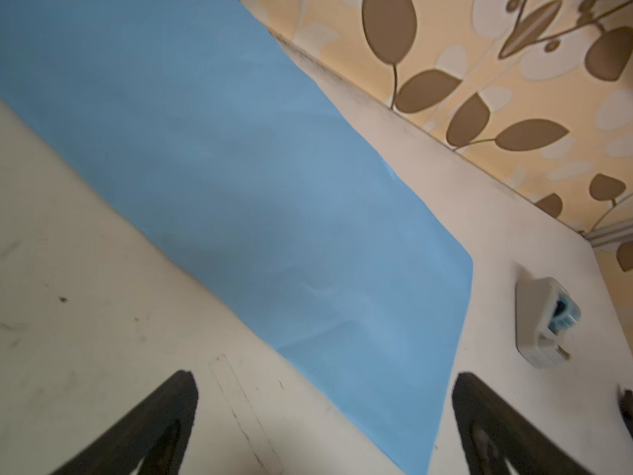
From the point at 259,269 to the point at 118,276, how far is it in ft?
0.342

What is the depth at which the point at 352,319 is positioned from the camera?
10.35 inches

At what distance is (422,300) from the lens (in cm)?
31.5

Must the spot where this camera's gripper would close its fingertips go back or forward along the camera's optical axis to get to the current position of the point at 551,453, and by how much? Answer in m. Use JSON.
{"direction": "back", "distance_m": 0.037}

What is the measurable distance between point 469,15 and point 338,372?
451mm

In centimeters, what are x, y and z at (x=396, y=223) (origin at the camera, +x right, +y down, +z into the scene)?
(10.6, -1.7, 34.6)

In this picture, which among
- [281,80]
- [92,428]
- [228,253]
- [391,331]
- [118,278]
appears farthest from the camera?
[281,80]

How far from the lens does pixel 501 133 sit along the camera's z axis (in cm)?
47.2

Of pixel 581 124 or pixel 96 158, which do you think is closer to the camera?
pixel 96 158

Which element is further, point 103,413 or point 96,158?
point 96,158

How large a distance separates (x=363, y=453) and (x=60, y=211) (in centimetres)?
29.7

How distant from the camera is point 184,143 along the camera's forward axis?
10.18 inches

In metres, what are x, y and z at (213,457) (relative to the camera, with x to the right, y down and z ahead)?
(-0.070, 0.141, 0.184)

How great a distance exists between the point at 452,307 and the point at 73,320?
0.373 metres

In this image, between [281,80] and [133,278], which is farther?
[281,80]

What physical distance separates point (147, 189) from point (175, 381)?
0.625ft

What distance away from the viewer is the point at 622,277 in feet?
2.024

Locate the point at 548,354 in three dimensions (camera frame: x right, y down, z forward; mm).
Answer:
(313, 146, 342)

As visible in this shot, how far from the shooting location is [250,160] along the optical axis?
28.3 centimetres

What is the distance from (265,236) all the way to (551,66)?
473mm

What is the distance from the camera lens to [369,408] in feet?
0.782

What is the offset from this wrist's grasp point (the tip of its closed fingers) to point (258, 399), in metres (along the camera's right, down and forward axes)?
(-0.048, 0.067, 0.112)

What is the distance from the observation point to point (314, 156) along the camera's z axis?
0.326m

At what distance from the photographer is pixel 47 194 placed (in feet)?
0.649

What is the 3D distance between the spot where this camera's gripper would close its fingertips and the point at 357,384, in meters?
0.169

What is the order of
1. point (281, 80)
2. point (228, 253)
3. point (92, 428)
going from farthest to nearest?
point (281, 80), point (228, 253), point (92, 428)

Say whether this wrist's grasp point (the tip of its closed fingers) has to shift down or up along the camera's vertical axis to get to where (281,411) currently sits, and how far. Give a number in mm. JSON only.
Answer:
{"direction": "down", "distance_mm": 78}
